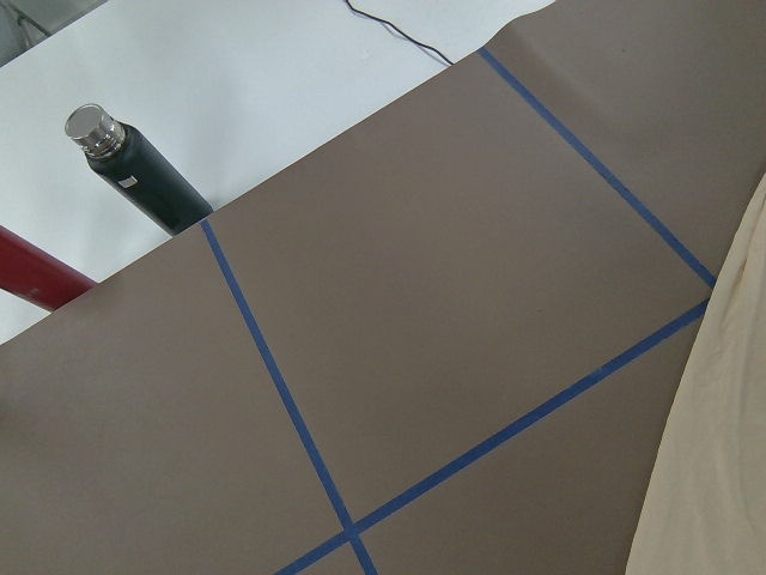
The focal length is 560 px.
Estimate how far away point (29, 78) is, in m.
1.03
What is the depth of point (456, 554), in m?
0.47
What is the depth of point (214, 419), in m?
0.57
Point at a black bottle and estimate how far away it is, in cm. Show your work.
Location: (117, 152)
Edge pixels: (116, 188), (154, 150)
Apparent size = √((154 - 116)² + (188 - 150)²) = 54 px
Real size ≈ 6.2 cm
Distance = focal length · real size / apparent size = 560 · 6.2 / 54 = 64.3 cm
